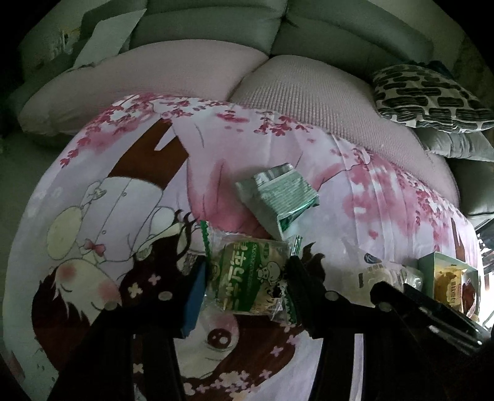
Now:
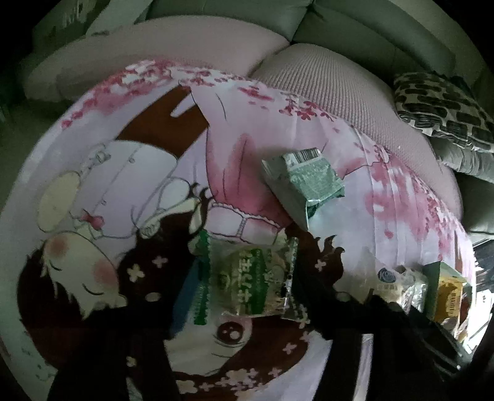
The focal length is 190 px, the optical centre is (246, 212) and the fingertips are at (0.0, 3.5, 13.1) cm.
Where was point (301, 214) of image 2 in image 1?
[275, 227]
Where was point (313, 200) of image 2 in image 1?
[284, 213]
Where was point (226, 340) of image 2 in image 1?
[216, 345]
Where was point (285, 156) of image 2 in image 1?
[255, 176]
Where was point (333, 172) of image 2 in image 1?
[306, 184]
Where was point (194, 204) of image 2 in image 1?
[179, 228]
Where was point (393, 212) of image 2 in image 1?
[377, 211]
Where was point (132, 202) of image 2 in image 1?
[127, 230]
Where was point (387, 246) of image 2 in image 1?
[371, 246]
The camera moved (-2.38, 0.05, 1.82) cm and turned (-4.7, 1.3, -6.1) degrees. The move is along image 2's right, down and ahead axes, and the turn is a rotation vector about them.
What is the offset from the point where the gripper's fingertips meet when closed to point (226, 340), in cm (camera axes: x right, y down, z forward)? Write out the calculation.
Match in image 1: (216, 345)
Lens distortion: too large to triangulate
Depth ≈ 11.7 cm
Right of the camera ≈ -1.5 cm
Down from the camera ≈ 9.5 cm
Offset = (right, down, depth) − fingertips = (-1.5, 9.5, 11.7) − (0.0, 3.5, 13.1) = (-1.5, 6.0, -1.4) cm
Between the fingers? no
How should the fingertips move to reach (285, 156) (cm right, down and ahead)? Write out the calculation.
Match in image 1: (255, 176)
Lens distortion: small
Without the rotation = (255, 176) rotated by (4.7, -1.3, 6.1) degrees = (255, 161)
Shift in x = 255 − 285 = -30 px
Pixels from centre = 255 − 246 = 9 px
Depth = (focal length × move right − pixels from centre × move ahead) ÷ shift = (190 × (-2.38) − 9 × 1.82) ÷ (-30) = (-452.2 − 16.38) ÷ (-30) = -468.58 ÷ (-30) = 15.6 cm
Right of the camera ≈ 3.4 cm
Down from the camera ≈ -4.8 cm
Offset = (right, down, depth) − fingertips = (3.4, -4.8, 15.6) − (0.0, 3.5, 13.1) = (3.4, -8.3, 2.5) cm
Between the fingers? no
